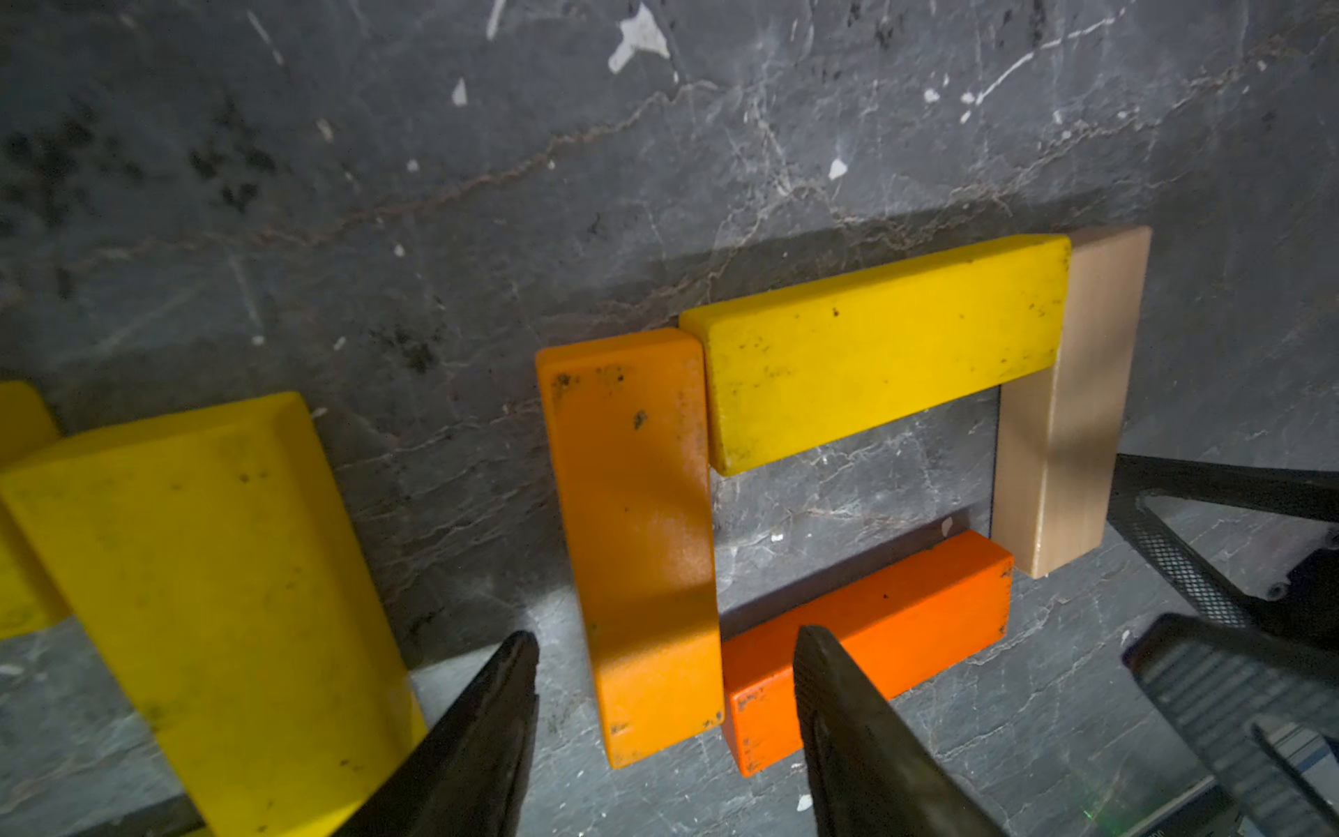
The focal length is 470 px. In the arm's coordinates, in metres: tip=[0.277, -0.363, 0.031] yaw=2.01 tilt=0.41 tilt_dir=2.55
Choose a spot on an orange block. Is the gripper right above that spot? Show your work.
Orange block: pixel (637, 521)
Going straight down, the gripper lands at: (664, 658)
Error right in the image ≈ -0.006 m
Error up in the image ≈ 0.030 m
Image right, in the arm's axes = (cos(yaw), sin(yaw)) = (cos(2.01), sin(2.01)) = (-0.425, 0.905)
Image up, in the arm's axes = (-sin(yaw), cos(yaw)) = (-0.905, -0.425)
Move = error right × image right + error up × image up = -0.006 × (-0.425, 0.905) + 0.030 × (-0.905, -0.425) = (-0.025, -0.018) m
Target = tip + move = (0.277, -0.363) + (-0.025, -0.018) = (0.252, -0.381) m
Distance to move = √((-0.025)² + (-0.018)²) = 0.031 m
Lined up (within 0.02 m)? 0.031 ≥ 0.02, so no
